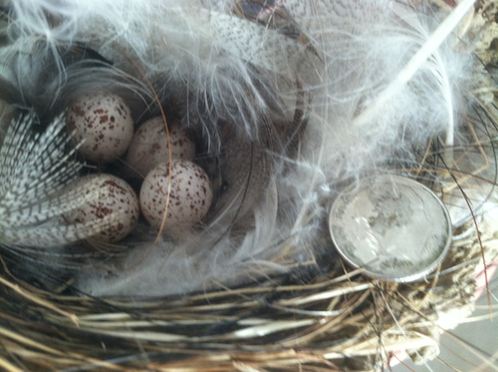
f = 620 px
Q1. gripper aperture needed for the circular object located at (390, 227)?
A1. Something like 2.4 cm.

Q2. Set the gripper width for the egg cluster: how wide is it?
A2. Around 2.8 cm, I'd say.

Q3. From this photo, how wide is the speckled egg located at (108, 205)?
A3. roughly 1.5 cm

